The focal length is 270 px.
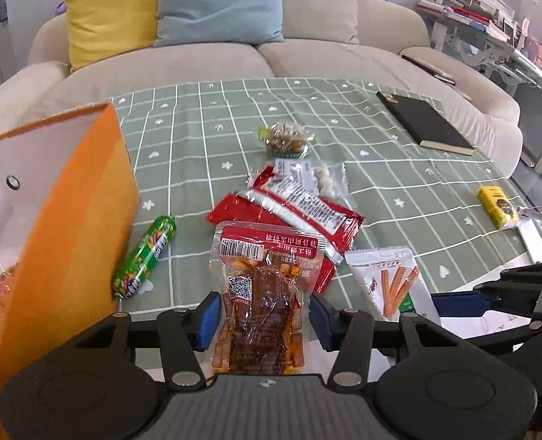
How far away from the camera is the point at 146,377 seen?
0.181 feet

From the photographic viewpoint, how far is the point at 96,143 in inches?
6.85

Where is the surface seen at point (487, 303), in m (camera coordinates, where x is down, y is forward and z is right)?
(0.052, 0.130, 0.140)

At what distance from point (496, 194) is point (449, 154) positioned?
4.75 inches

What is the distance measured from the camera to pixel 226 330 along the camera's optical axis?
13.2 centimetres

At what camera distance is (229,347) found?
0.416ft

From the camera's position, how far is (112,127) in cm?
20.3

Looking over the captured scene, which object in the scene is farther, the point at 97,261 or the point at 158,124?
the point at 158,124

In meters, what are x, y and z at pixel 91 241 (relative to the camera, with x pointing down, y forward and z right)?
(0.014, 0.166, -0.127)

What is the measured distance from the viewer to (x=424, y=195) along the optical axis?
31.9cm

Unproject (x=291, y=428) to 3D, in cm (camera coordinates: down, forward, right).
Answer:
(4.2, 4.4, 0.4)

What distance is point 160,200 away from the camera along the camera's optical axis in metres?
0.281

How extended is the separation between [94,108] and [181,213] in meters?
0.139

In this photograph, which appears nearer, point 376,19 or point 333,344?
point 333,344

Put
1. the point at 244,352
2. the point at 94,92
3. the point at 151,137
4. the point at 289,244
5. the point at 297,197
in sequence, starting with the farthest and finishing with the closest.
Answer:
the point at 94,92
the point at 151,137
the point at 297,197
the point at 289,244
the point at 244,352

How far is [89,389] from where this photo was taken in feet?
0.152

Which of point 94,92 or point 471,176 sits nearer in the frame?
point 471,176

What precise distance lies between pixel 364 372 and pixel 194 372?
44 mm

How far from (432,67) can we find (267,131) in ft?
3.159

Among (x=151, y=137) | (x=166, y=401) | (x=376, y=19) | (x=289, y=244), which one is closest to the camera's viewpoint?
(x=166, y=401)

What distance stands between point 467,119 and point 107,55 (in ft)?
4.033

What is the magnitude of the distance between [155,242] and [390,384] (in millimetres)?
211

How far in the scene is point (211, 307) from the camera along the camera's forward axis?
0.116 metres
